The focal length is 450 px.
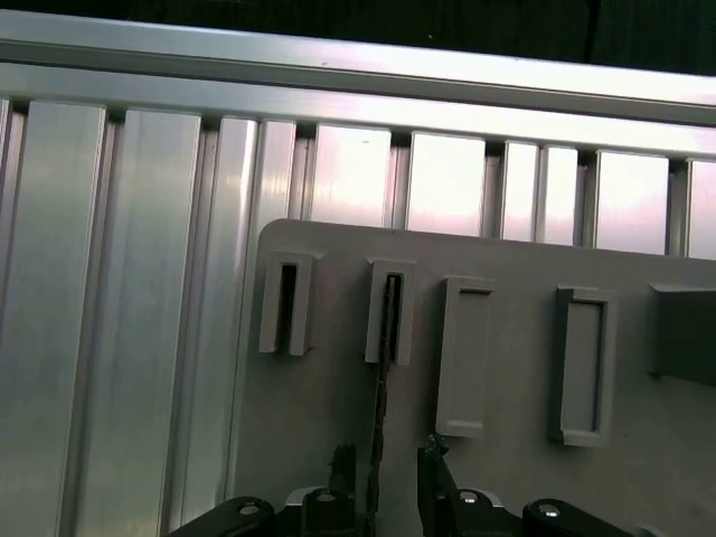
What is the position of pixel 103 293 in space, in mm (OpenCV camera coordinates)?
(-101, 8, 176)

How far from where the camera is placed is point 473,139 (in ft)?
0.60

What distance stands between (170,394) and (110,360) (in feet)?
0.09

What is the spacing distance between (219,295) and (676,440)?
7.52 inches

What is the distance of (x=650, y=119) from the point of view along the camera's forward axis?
0.614 ft

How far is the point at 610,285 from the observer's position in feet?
0.58

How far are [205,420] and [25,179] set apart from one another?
0.12m

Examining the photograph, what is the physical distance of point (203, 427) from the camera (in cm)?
17.5

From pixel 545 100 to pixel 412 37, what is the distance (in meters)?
0.96

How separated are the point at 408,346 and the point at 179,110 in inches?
5.22

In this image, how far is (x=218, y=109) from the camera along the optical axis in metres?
0.18

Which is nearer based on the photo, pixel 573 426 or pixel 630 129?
pixel 573 426

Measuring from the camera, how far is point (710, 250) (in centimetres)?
18.5

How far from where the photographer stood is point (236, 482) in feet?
0.56

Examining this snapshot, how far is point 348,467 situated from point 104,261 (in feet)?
0.41

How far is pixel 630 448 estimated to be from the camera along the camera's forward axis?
0.17 metres

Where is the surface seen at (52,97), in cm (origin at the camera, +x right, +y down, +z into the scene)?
(-12.4, -7.2, 17.9)

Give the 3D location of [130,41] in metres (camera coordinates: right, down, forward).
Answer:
(-0.093, -0.095, 0.180)

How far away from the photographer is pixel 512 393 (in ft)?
0.57
